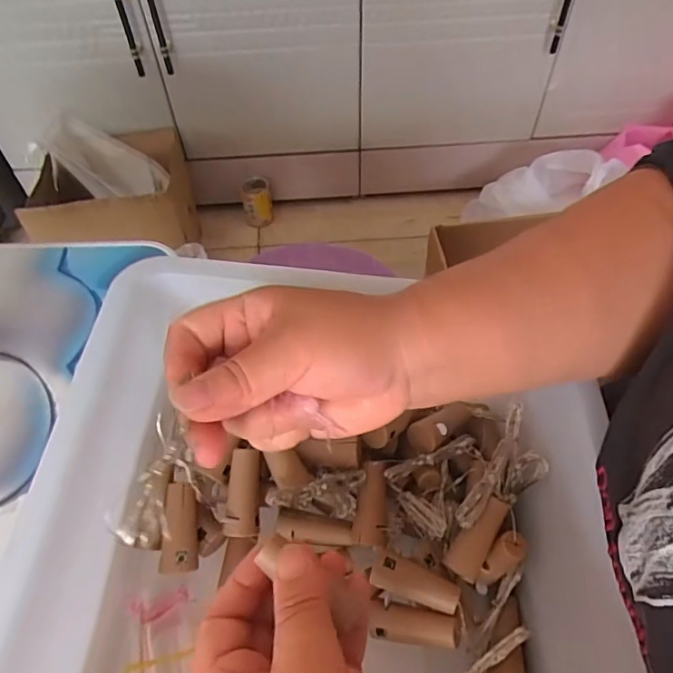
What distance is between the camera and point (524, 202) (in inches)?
43.18

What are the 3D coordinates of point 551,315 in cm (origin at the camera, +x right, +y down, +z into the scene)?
(10.2, -1.0, 24.5)

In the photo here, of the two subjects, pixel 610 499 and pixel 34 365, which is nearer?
pixel 610 499

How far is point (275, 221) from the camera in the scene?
120.4cm

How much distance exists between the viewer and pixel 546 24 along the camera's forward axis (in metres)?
0.976

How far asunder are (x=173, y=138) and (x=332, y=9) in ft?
1.328

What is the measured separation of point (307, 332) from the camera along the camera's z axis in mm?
218

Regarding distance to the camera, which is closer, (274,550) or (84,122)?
(274,550)

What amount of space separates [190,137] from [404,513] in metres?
0.976

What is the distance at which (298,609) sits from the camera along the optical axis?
0.195 meters

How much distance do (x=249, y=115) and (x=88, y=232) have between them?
1.305 feet

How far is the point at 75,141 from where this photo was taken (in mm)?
1031

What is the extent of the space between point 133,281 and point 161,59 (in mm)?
823

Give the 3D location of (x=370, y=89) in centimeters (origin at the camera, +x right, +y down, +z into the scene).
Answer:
(6.9, -50.2, 105.0)

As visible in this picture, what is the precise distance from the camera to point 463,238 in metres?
0.947

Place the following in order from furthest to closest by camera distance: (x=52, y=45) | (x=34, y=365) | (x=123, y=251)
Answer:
1. (x=52, y=45)
2. (x=123, y=251)
3. (x=34, y=365)

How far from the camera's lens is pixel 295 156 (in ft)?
3.719

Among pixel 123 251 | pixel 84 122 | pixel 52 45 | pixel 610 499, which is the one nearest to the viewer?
pixel 610 499

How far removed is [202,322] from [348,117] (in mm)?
958

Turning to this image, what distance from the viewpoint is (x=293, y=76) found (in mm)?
1000

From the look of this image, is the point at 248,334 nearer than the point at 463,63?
Yes

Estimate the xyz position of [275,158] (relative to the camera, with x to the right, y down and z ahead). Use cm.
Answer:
(-13.4, -39.0, 113.1)

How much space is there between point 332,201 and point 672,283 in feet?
3.393
